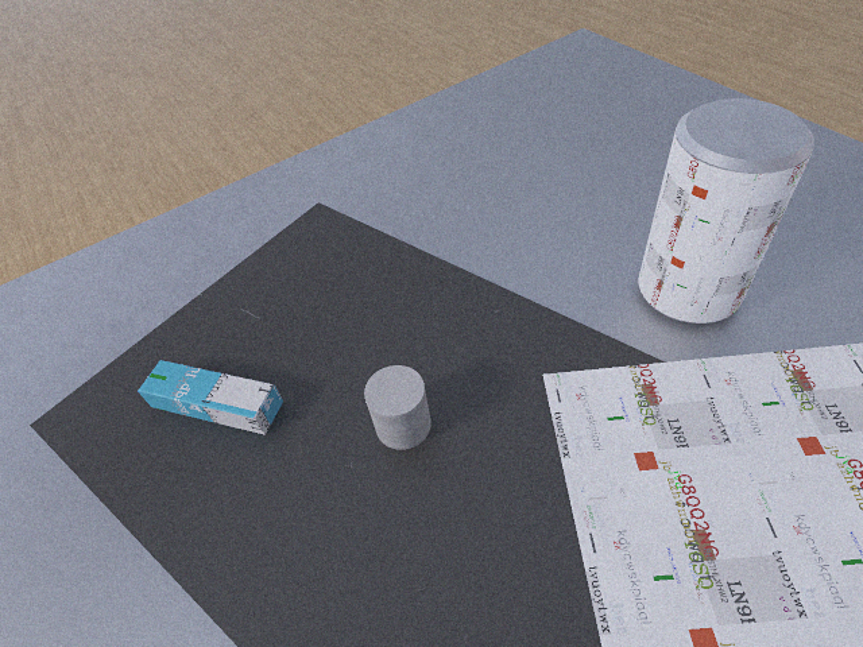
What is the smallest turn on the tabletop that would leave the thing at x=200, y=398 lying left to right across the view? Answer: 17°
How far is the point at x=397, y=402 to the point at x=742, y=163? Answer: 21cm
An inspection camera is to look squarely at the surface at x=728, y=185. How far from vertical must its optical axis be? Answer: 90°
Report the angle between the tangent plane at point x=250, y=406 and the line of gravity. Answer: 89°
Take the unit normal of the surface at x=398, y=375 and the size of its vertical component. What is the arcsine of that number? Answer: 90°
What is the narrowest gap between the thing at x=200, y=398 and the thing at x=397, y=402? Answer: 6cm
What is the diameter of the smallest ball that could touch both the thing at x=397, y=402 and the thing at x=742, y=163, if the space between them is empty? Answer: 16cm
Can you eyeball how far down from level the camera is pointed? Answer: 49°
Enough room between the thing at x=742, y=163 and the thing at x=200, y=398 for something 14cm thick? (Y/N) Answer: Y
